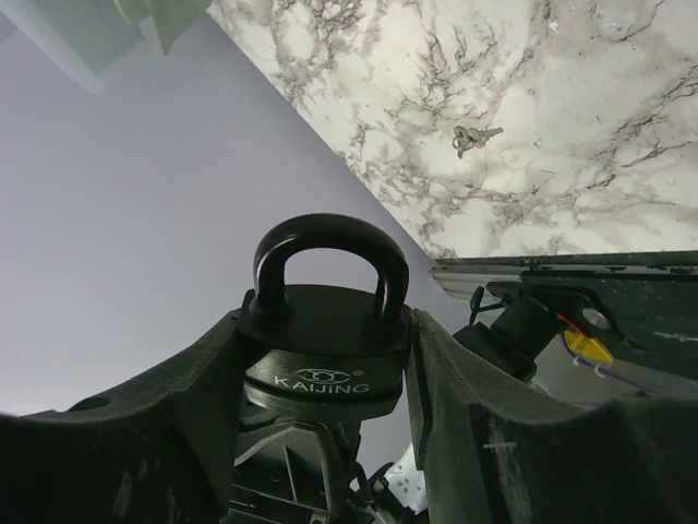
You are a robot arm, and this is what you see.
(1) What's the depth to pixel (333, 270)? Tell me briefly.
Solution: Maybe 29.7 inches.
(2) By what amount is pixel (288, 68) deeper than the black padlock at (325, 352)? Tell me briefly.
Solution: About 18.0 inches.
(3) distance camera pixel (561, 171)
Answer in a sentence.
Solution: That's 12.8 inches.
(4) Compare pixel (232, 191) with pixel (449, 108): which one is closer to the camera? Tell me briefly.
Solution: pixel (449, 108)
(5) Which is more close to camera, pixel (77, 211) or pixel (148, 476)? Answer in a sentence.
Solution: Pixel (148, 476) is nearer.
